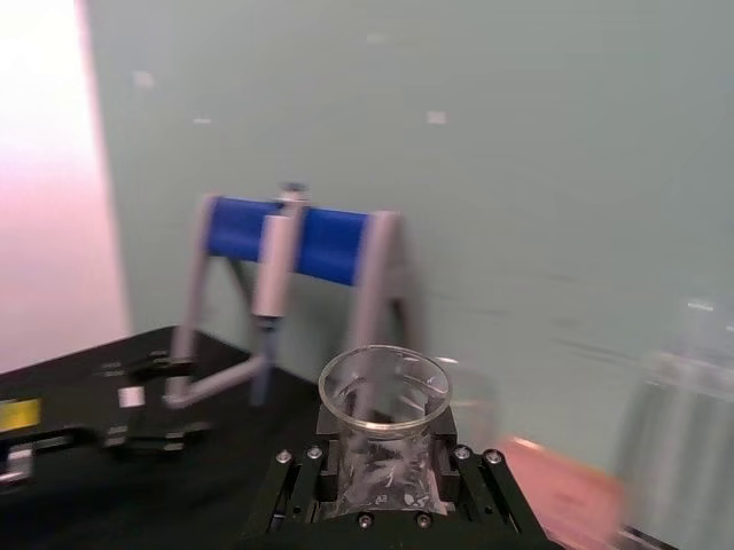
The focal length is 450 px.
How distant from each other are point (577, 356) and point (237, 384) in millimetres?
451

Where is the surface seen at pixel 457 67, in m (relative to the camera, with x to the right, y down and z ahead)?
(0.088, -0.197, 0.425)

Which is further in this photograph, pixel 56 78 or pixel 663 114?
pixel 56 78

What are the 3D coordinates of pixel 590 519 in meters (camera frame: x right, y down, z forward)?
(0.175, 0.190, 0.347)

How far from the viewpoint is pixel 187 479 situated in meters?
0.454

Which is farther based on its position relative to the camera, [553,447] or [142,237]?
[142,237]

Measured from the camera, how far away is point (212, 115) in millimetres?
678

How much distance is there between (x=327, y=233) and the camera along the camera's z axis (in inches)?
17.47

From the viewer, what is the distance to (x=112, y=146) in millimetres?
902

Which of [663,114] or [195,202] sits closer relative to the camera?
[663,114]

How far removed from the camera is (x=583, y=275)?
1.282 ft

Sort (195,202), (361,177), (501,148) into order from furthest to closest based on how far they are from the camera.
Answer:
(195,202) → (361,177) → (501,148)

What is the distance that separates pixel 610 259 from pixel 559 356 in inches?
4.05

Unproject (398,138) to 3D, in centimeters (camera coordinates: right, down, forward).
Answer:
(3.7, -14.7, 48.3)

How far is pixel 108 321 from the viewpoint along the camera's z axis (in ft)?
3.297

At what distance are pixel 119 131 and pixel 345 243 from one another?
0.682 metres

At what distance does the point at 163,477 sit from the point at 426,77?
0.484 meters

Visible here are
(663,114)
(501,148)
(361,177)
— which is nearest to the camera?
(663,114)

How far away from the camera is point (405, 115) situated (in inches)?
18.57

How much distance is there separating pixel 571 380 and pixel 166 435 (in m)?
0.355

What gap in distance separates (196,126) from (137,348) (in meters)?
0.375

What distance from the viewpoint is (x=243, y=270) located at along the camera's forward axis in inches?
24.44

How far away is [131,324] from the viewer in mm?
1028
